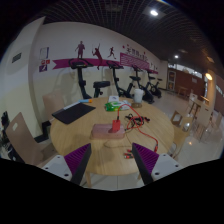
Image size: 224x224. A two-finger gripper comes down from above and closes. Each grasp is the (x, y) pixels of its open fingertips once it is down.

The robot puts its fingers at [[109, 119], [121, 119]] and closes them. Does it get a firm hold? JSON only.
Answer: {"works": true}

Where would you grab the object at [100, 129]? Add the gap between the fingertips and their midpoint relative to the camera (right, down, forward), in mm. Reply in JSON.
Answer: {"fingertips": [[111, 120], [120, 120]], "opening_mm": 47, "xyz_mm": [19, 43, 428]}

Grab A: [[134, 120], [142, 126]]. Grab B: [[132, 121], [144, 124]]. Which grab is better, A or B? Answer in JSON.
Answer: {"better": "B", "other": "finger_hits_object"}

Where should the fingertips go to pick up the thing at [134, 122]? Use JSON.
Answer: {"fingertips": [[131, 121], [144, 120]]}

